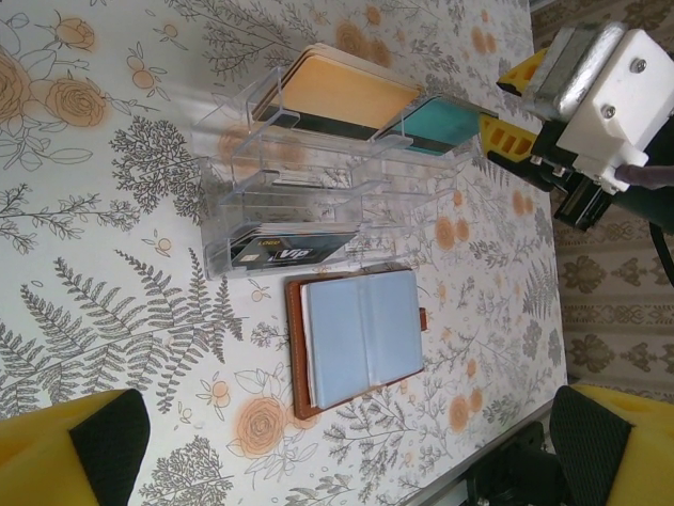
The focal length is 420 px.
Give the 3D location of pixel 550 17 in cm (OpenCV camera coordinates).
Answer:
(40.6, -44.8, 78.2)

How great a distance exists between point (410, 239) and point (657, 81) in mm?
266

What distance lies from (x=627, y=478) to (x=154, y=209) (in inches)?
9.91

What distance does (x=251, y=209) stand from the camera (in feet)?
0.980

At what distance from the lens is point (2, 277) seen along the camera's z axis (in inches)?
7.86

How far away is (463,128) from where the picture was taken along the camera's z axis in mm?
301

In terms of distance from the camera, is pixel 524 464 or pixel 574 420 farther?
pixel 524 464

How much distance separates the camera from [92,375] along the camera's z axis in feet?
0.727

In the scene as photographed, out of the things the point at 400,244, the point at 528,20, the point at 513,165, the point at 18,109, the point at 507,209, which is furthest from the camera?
the point at 528,20

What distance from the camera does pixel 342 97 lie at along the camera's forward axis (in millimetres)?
223

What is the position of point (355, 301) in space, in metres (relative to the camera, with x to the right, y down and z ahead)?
(0.015, 0.040, 0.346)

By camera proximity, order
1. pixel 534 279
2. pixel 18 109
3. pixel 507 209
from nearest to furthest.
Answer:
pixel 18 109, pixel 507 209, pixel 534 279

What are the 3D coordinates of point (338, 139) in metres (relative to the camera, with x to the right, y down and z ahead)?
(0.001, -0.071, 0.262)

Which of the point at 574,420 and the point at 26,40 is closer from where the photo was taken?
the point at 574,420

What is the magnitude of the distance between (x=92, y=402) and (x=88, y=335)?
163 millimetres

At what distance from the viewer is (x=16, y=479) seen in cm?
6.0

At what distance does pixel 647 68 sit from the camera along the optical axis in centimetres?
17.1

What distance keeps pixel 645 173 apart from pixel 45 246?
0.293m

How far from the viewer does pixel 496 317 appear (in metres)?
0.540

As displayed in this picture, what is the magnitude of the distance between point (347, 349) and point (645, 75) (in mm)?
254

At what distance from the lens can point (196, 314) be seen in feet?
0.867

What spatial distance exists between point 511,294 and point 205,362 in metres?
0.451

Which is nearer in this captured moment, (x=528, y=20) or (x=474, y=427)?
(x=474, y=427)
